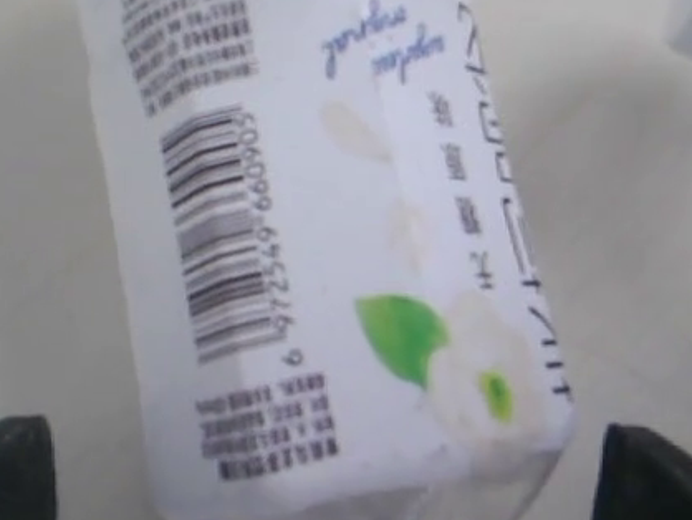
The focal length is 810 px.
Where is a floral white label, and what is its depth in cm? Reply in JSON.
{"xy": [330, 234], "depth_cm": 10.2}
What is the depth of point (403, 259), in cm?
10.3
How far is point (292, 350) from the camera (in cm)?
10.0
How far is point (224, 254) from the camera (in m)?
0.105
